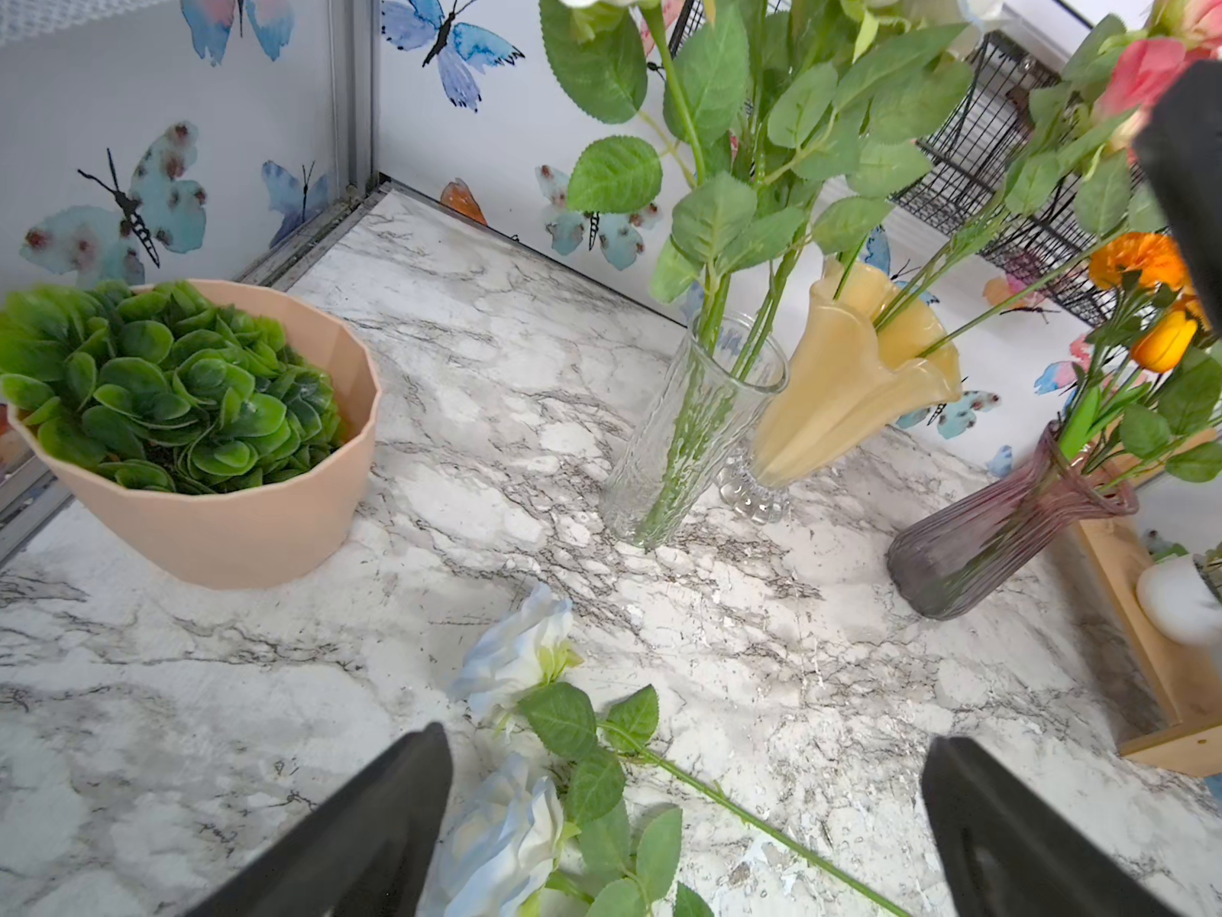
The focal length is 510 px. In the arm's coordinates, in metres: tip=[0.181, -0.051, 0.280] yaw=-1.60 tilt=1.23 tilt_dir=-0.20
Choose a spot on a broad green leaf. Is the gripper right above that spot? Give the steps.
Broad green leaf: pixel (619, 170)
Spot straight below the gripper: (489, 874)
Error right in the picture ~ -0.030 m (measured in the arm's xy plane; from this camera angle, the point appears right of the landing spot)
Error up in the picture ~ 0.247 m
Picture right, in the arm's axes = (cos(yaw), sin(yaw)) = (cos(-1.60), sin(-1.60)) = (-0.029, -1.000)
Picture up, in the arm's axes = (-sin(yaw), cos(yaw)) = (1.000, -0.029)
Move = error right * picture right + error up * picture up = -0.030 * (-0.029, -1.000) + 0.247 * (1.000, -0.029) = (0.248, 0.023) m
Target = tip + move = (0.181, -0.051) + (0.248, 0.023) = (0.429, -0.028) m
Distance to move = sqrt(0.248**2 + 0.023**2) = 0.249 m
Lined up (within 0.02 m)? 0.249 >= 0.02, so no
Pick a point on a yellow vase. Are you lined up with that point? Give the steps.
Yellow vase: pixel (858, 377)
Spot straight below the gripper: (489, 874)
Error right in the picture ~ 0.174 m
Error up in the picture ~ 0.269 m
Picture right, in the arm's axes = (cos(yaw), sin(yaw)) = (cos(-1.60), sin(-1.60)) = (-0.029, -1.000)
Picture up, in the arm's axes = (-sin(yaw), cos(yaw)) = (1.000, -0.029)
Move = error right * picture right + error up * picture up = 0.174 * (-0.029, -1.000) + 0.269 * (1.000, -0.029) = (0.264, -0.182) m
Target = tip + move = (0.181, -0.051) + (0.264, -0.182) = (0.445, -0.233) m
Distance to move = sqrt(0.264**2 + (-0.182)**2) = 0.321 m
Lined up (within 0.02 m)? 0.321 >= 0.02, so no
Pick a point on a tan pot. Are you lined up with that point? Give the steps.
Tan pot: pixel (243, 539)
Spot straight below the gripper: (489, 874)
Error right in the picture ~ -0.153 m
Error up in the picture ~ 0.121 m
Picture right, in the arm's axes = (cos(yaw), sin(yaw)) = (cos(-1.60), sin(-1.60)) = (-0.029, -1.000)
Picture up, in the arm's axes = (-sin(yaw), cos(yaw)) = (1.000, -0.029)
Move = error right * picture right + error up * picture up = -0.153 * (-0.029, -1.000) + 0.121 * (1.000, -0.029) = (0.125, 0.149) m
Target = tip + move = (0.181, -0.051) + (0.125, 0.149) = (0.306, 0.098) m
Distance to move = sqrt(0.125**2 + 0.149**2) = 0.194 m
Lined up (within 0.02 m)? 0.194 >= 0.02, so no
